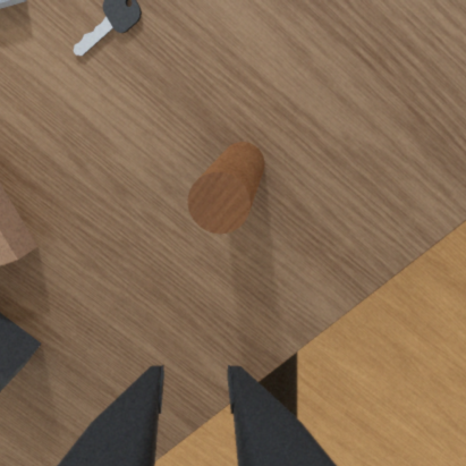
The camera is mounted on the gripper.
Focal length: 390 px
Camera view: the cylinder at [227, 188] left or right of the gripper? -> I'd say right.
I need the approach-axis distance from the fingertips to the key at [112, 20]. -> I'd say 17.3 cm.
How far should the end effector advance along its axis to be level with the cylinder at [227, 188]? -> Around 6.7 cm forward.
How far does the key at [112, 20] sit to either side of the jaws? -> 4.7 cm to the left, approximately.
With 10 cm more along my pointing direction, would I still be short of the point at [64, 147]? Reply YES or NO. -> YES
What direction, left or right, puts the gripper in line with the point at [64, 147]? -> That's left.
